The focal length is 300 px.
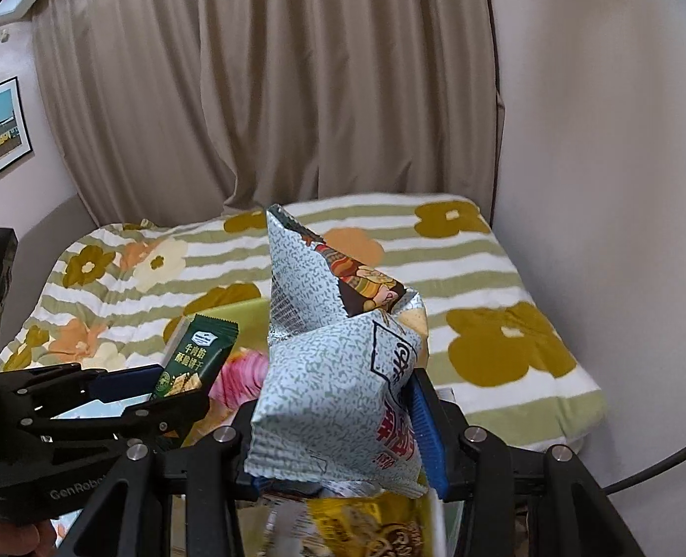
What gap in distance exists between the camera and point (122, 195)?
1.340 meters

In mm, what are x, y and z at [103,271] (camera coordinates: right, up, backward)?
(-1054, 54, -1028)

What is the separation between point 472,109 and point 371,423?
1.235 meters

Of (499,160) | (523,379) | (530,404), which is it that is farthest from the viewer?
(499,160)

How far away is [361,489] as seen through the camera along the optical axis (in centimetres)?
14.9

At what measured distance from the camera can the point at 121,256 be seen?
1129 millimetres

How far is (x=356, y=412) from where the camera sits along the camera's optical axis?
8.0cm

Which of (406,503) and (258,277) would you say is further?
(258,277)

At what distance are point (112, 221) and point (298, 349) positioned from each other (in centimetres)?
191.0

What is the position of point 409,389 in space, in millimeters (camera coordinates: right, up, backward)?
(23, -38, -98)

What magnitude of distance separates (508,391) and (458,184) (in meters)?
1.009

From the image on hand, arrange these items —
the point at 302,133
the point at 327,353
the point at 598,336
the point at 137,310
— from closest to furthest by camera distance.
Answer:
the point at 327,353
the point at 598,336
the point at 137,310
the point at 302,133

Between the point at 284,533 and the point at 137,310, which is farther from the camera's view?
the point at 137,310

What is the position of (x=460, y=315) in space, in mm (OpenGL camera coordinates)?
(255, -77, -618)

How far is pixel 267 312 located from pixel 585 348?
75.5 cm

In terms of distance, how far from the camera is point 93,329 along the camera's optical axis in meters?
0.811

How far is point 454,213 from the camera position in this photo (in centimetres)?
98.6

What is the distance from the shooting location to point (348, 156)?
1.213 metres

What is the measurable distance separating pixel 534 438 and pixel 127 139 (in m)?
1.889

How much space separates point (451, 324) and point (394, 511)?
48.9cm

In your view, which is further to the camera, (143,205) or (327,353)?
(143,205)

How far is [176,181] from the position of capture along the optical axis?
130.8cm

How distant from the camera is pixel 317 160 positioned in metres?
1.275
